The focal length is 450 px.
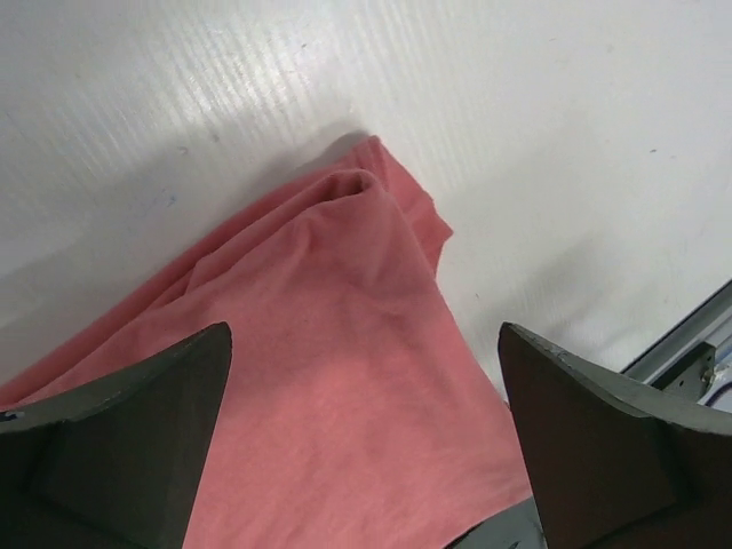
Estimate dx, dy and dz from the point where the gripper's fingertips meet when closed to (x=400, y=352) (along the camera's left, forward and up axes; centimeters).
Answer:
(-1.7, 6.9, -1.7)

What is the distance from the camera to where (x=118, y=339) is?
0.161m

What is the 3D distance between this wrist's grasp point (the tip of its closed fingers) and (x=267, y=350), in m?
0.058

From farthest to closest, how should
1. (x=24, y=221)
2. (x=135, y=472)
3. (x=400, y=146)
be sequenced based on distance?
(x=400, y=146) > (x=24, y=221) > (x=135, y=472)

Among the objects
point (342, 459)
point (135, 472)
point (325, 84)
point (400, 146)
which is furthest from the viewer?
point (342, 459)

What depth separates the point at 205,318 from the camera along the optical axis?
170 millimetres

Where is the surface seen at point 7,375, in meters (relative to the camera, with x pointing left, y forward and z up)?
(0.132, 0.162, -0.034)

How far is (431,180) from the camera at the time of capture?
8.47 inches

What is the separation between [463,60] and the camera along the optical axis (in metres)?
0.198

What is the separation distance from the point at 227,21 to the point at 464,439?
0.780ft

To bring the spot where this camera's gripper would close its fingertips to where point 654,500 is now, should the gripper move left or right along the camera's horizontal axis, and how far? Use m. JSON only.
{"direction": "right", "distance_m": 0.046}

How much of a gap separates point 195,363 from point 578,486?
0.096m

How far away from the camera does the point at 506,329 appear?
0.483 ft

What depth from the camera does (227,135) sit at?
166mm

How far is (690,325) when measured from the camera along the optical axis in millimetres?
407

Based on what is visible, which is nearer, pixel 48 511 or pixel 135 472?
pixel 48 511

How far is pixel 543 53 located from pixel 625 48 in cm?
6.0

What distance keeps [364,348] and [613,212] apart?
7.69 inches

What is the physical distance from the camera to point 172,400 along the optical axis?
0.345ft

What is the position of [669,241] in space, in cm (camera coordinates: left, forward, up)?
(-22.7, 33.6, 3.0)

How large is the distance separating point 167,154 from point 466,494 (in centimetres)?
26.1

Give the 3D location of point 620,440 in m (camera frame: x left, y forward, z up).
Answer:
(-0.044, 0.077, -0.028)

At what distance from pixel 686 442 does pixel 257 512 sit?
0.667ft

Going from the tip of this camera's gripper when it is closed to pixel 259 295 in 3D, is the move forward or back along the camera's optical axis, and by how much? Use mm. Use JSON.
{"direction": "forward", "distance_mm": 29}

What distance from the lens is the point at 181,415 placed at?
11.0 cm

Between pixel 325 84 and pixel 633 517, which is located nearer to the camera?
pixel 633 517

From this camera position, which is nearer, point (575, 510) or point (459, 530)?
point (575, 510)
